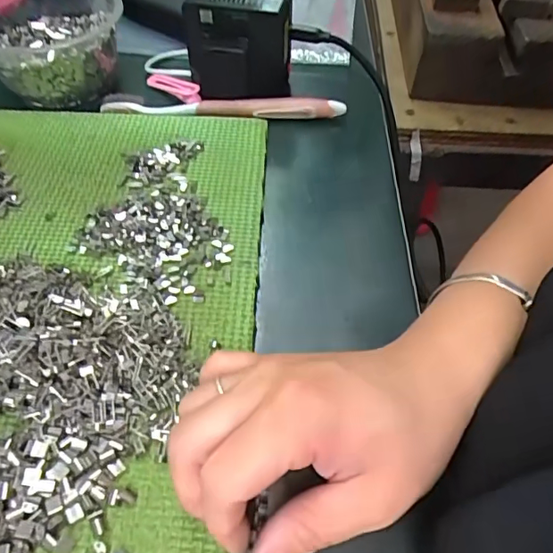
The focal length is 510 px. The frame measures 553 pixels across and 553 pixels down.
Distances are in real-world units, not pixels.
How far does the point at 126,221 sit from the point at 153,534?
0.18m

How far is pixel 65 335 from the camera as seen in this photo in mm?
244

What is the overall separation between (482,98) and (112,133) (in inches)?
12.09

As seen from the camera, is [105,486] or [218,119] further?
[218,119]

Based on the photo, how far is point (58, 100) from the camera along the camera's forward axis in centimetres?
39.9

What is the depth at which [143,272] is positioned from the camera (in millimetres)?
292

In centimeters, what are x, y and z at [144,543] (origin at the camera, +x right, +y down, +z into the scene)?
(-5.4, 10.9, 20.9)

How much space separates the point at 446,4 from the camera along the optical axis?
0.40 meters

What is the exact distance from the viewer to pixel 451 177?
0.44 meters

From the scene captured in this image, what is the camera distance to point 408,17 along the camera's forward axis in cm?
49.9

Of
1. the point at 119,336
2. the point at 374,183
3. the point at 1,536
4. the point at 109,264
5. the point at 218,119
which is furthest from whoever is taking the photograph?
the point at 218,119

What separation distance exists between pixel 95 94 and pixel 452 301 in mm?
326

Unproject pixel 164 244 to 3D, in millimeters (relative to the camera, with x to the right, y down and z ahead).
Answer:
(-66, -19, 302)

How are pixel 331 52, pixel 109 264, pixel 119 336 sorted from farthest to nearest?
pixel 331 52, pixel 109 264, pixel 119 336

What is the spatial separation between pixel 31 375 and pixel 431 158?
1.115 ft

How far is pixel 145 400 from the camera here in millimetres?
241

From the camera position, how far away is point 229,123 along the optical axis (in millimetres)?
391

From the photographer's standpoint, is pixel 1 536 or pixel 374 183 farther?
pixel 374 183

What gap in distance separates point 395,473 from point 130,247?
0.20 m

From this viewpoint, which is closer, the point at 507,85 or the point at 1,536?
the point at 1,536

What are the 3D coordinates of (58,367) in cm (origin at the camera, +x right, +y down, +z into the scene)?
(-10.0, 4.2, 23.5)

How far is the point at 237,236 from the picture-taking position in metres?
0.31

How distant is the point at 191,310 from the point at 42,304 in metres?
0.07
